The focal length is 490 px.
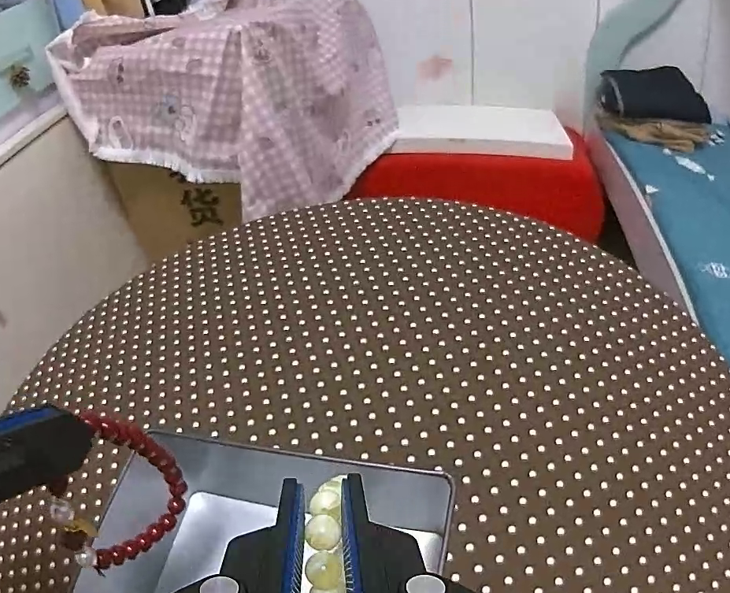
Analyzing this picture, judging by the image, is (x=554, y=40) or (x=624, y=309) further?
(x=554, y=40)

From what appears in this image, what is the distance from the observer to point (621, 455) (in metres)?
0.243

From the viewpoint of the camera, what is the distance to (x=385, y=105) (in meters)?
1.354

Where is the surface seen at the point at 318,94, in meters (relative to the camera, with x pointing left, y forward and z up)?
(0.096, 1.049, 0.466)

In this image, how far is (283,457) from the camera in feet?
0.640

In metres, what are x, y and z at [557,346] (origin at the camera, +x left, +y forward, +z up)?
(-0.129, 0.309, -0.030)

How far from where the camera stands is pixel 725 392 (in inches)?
10.33

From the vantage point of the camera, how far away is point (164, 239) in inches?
45.90

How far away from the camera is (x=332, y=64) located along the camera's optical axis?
3.634 feet

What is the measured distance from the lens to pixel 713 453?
232 millimetres

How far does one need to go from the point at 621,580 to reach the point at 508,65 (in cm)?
156.3

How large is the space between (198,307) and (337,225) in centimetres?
14.6

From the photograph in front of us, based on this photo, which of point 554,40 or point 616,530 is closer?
point 616,530

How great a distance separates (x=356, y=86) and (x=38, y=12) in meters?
0.842

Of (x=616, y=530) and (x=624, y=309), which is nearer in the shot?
(x=616, y=530)

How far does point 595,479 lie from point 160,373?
29.7 cm

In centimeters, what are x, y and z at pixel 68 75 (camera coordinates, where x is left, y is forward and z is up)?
(62.5, 85.4, 52.1)

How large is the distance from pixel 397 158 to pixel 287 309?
41.82 inches

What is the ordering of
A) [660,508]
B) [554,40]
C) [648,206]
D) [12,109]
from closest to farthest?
1. [660,508]
2. [12,109]
3. [648,206]
4. [554,40]

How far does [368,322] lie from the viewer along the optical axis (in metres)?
0.344

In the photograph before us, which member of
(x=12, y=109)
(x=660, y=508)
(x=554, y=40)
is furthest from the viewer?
(x=554, y=40)

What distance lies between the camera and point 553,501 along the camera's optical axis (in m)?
0.229

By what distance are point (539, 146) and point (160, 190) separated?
100.4cm
